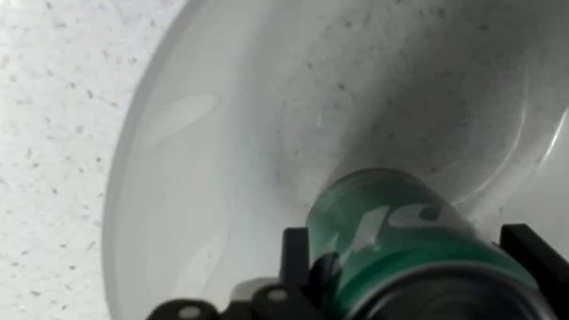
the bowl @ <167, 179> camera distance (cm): 21.1
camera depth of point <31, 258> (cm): 22.0
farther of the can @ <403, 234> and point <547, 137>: point <547, 137>
